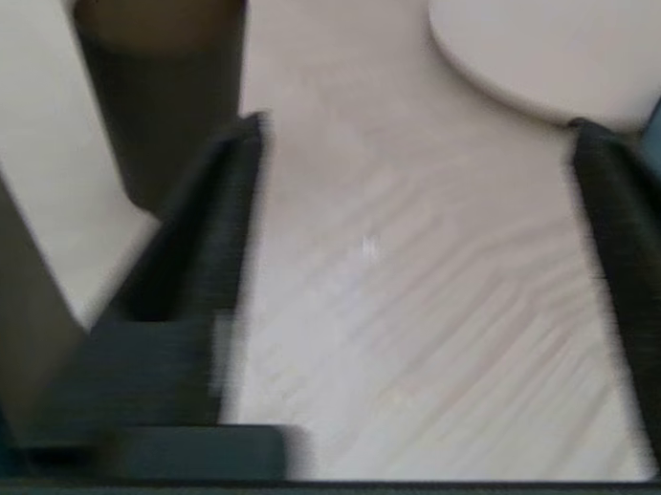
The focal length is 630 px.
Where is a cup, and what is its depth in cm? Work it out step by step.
Position in the image: (161, 75)
Endpoints: (99, 105), (241, 62)
Span in the image = sqrt((241 - 99)^2 + (105 - 62)^2) = 148 px
Real span: about 6.5 cm
Depth = focal length * real span / span in the image = 630 * 6.5 / 148 = 27.7 cm
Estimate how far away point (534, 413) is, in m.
0.28
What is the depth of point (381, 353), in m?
0.29
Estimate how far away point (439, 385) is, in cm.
27.8
